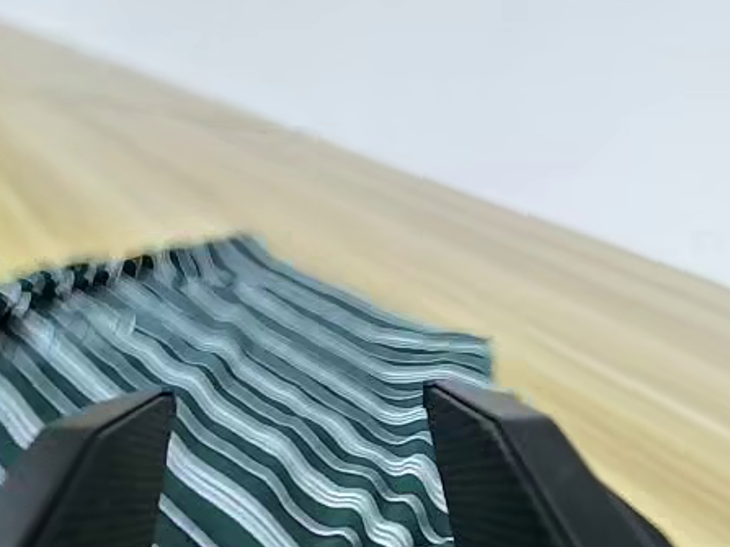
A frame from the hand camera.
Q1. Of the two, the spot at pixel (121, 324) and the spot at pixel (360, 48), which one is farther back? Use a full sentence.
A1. Of the spot at pixel (121, 324) and the spot at pixel (360, 48), the one with the larger depth is the spot at pixel (360, 48).

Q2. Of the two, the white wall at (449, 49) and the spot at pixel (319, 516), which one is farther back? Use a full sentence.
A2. Of the white wall at (449, 49) and the spot at pixel (319, 516), the one with the larger depth is the white wall at (449, 49).

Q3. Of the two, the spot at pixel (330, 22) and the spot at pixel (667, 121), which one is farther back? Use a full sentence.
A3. Of the spot at pixel (330, 22) and the spot at pixel (667, 121), the one with the larger depth is the spot at pixel (330, 22).

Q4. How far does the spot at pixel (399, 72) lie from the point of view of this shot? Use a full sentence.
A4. Seen from the camera, the spot at pixel (399, 72) lies at a depth of 724 millimeters.

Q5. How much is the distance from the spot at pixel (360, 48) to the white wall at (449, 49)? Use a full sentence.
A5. The spot at pixel (360, 48) and the white wall at (449, 49) are 141 millimeters apart.

